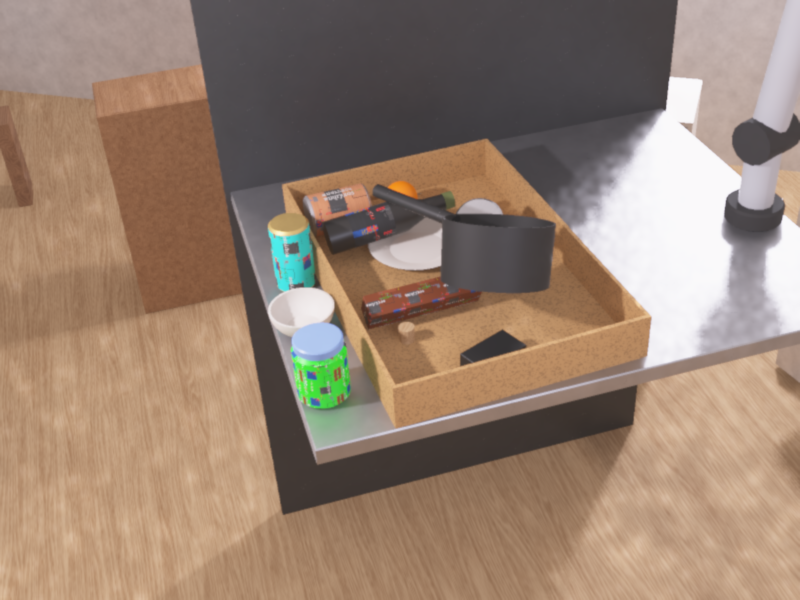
So how far is the bowl located at <300, 309> from the jar located at <320, 365>? I need it in cm. Leave out the unit.
Answer: 25
Range to the spot at pixel <487, 284>? I need it in cm. Leave out the unit.
Answer: 151
Find the depth of the pot located at <487, 247>. I need it in cm. Leave out the unit.
Answer: 150
the jar located at <320, 365> vs the bowl located at <300, 309>, which is further away
Answer: bowl
Which of the box located at <413, 301> and the spot at pixel <378, 3> is at the greater distance from the camera?
Answer: spot at pixel <378, 3>
distance from camera to the spot at pixel <436, 185>? I need it in cm. Leave out the unit.
Answer: 200
